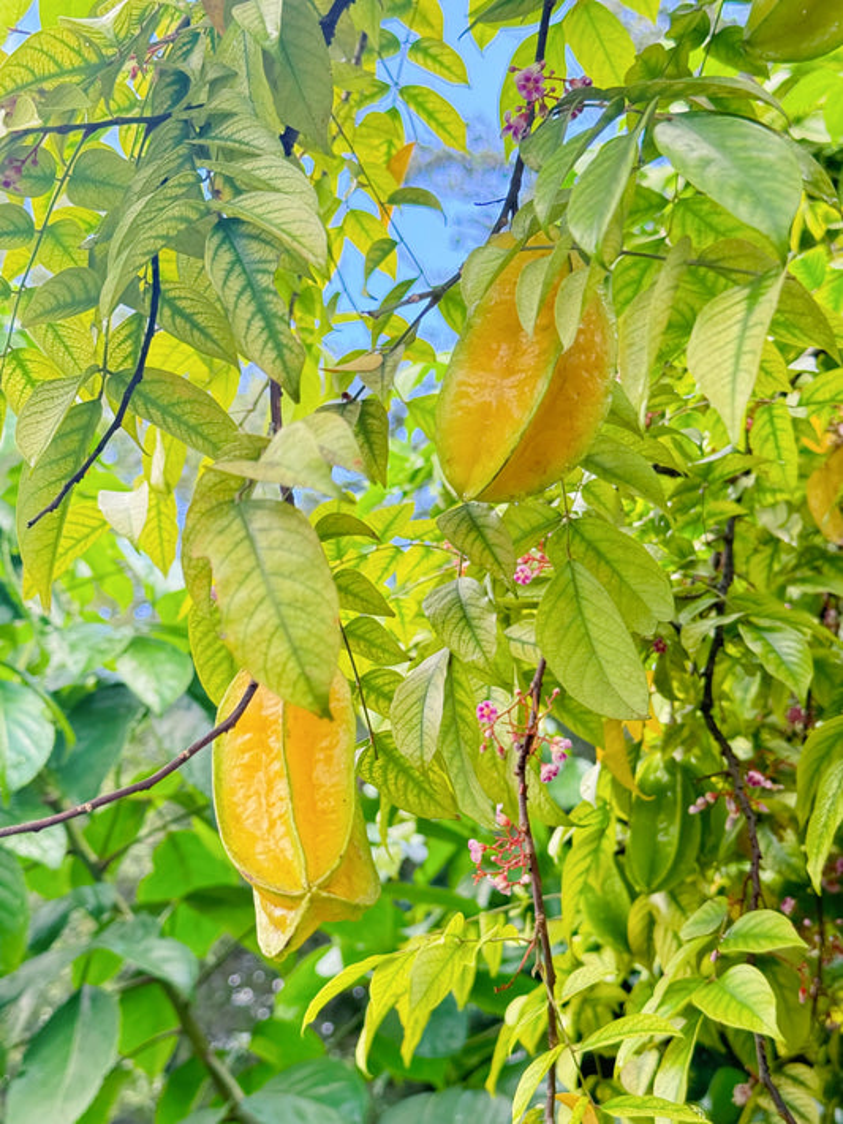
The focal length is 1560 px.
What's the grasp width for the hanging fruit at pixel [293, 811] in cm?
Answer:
roughly 5.1 centimetres
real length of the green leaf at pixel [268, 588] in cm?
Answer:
roughly 8.1 centimetres
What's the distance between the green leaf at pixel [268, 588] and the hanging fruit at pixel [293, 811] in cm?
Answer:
roughly 11.2 centimetres
